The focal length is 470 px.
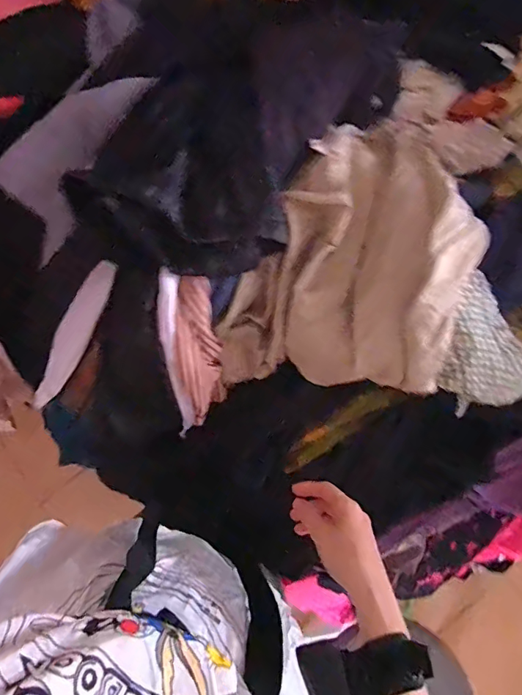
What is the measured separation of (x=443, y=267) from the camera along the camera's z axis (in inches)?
19.57

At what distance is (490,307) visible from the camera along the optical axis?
0.585m

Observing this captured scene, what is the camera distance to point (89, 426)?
611mm

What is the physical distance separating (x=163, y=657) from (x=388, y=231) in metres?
0.445

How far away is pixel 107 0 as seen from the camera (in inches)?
23.85

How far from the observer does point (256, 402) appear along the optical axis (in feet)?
2.127

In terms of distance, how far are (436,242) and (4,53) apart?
0.627 metres

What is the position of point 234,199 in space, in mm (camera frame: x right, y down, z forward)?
(-28, -154, 478)

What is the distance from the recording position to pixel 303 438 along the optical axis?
0.662 metres

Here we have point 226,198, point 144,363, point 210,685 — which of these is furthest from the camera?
point 144,363

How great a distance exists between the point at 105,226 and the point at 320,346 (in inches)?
11.05

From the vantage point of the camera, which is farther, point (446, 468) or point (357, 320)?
point (446, 468)

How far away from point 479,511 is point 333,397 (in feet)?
1.231

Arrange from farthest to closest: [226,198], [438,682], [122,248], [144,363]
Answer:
[438,682], [144,363], [122,248], [226,198]

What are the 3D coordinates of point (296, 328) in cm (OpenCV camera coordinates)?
(4.2, -2.3, 54.9)

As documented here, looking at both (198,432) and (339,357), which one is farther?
(198,432)

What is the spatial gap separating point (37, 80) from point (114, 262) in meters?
0.301

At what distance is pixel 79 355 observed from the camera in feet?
1.892

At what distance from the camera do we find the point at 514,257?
64.3 cm

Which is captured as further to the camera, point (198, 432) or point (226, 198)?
point (198, 432)

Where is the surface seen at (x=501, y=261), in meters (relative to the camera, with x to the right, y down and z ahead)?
(0.329, -0.118, 0.646)

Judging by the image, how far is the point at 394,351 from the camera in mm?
521

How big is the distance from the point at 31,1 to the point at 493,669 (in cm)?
183.2
